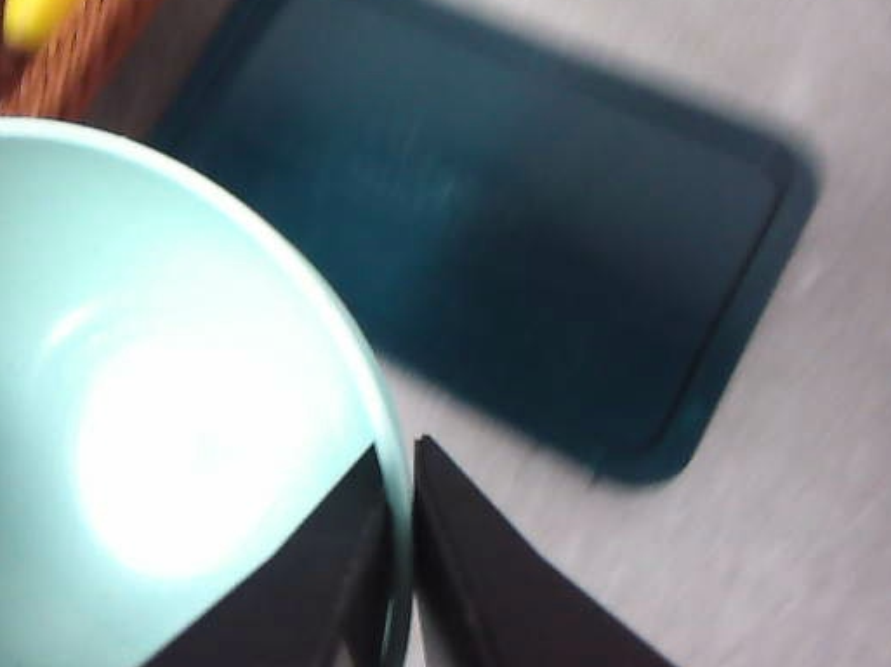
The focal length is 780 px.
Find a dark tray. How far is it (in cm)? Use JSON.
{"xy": [546, 231], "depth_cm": 32.5}
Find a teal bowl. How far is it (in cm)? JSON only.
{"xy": [101, 388], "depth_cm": 15.8}
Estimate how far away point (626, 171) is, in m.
0.326
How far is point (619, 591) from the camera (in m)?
0.294
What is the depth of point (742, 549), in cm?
29.2
